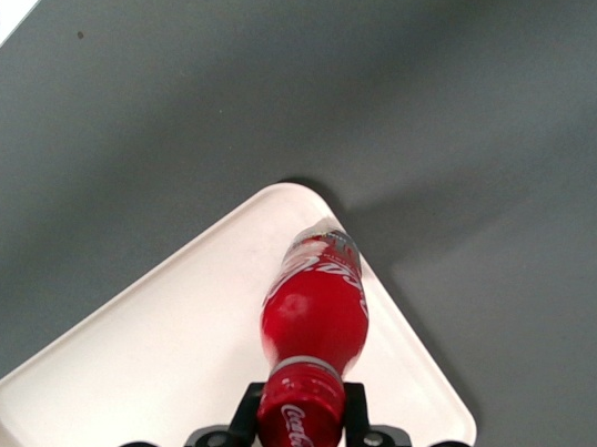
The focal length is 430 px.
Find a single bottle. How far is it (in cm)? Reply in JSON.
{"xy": [313, 311], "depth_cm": 16.7}
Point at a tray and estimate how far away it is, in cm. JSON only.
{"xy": [155, 361], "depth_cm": 34.6}
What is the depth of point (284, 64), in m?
0.28
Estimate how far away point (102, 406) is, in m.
0.36
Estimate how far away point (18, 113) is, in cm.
30.5
